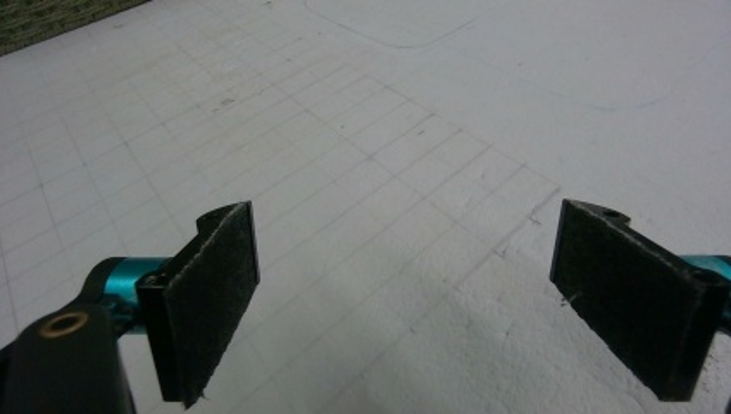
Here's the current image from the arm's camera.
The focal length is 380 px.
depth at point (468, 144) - 193 millimeters
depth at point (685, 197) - 159 millimeters
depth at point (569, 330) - 130 millimeters
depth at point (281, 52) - 273 millimeters
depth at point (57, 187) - 206 millimeters
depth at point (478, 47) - 249 millimeters
